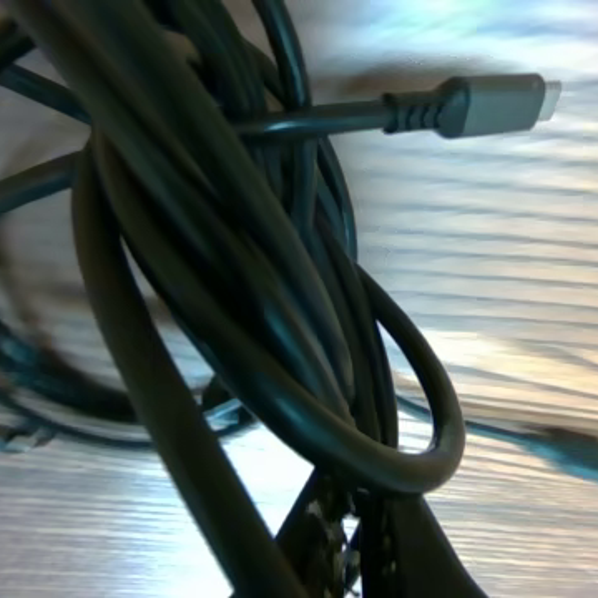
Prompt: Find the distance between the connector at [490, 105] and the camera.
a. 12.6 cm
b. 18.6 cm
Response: a

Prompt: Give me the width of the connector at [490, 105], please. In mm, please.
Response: 13 mm

